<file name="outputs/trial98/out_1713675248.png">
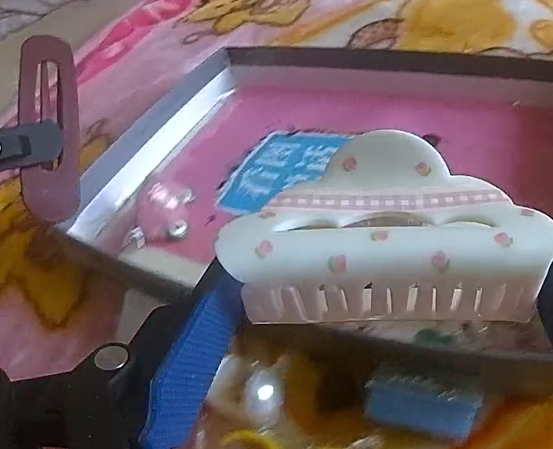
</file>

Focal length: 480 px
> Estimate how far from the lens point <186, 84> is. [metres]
0.383 meters
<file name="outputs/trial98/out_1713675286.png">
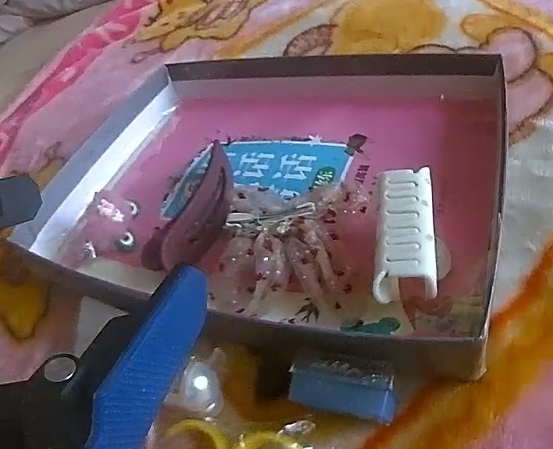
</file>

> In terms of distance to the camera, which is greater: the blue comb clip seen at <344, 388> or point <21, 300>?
point <21, 300>
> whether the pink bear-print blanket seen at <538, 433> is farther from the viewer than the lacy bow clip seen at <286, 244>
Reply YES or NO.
NO
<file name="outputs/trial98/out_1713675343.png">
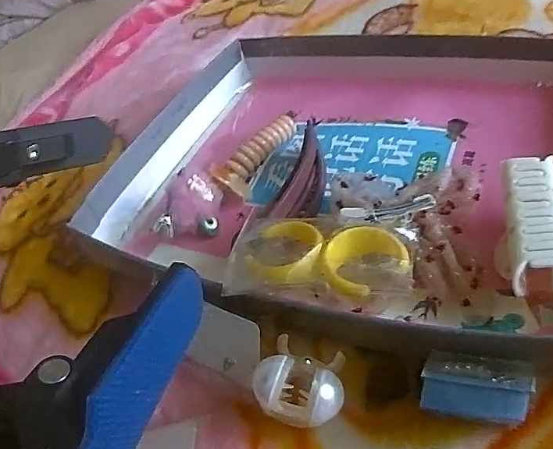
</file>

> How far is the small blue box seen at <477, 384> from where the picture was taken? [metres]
0.165 meters
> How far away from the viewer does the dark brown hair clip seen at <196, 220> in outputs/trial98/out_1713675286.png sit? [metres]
0.288 meters
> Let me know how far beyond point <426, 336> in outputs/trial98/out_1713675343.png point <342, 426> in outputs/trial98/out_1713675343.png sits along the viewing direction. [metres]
0.028 meters
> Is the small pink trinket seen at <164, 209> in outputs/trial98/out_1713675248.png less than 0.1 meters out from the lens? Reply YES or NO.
NO
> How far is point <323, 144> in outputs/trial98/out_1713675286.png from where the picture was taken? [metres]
0.333 meters
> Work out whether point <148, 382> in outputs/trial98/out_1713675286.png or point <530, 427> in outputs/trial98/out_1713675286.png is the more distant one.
point <530, 427> in outputs/trial98/out_1713675286.png
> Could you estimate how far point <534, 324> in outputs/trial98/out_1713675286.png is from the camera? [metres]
0.201 meters
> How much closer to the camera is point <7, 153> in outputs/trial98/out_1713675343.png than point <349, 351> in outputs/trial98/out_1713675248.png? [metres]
0.051 meters
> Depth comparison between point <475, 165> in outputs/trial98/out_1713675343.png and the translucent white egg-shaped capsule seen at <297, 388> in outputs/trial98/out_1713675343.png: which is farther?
point <475, 165> in outputs/trial98/out_1713675343.png
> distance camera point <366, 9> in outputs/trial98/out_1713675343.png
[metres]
0.448 meters
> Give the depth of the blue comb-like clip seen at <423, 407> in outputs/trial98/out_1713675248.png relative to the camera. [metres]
0.171 meters
